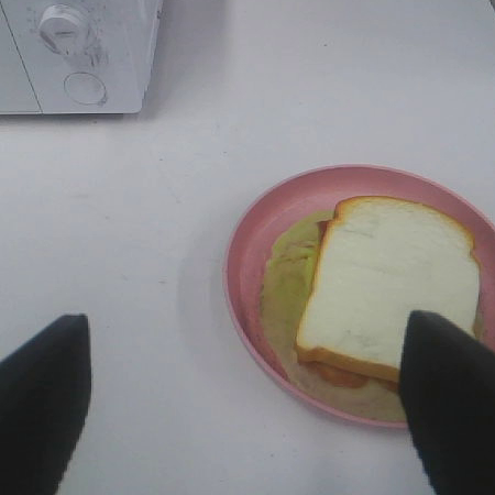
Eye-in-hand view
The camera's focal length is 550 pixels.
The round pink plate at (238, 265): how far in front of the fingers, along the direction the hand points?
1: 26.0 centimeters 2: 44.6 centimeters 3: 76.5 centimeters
1

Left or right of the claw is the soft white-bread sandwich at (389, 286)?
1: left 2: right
2

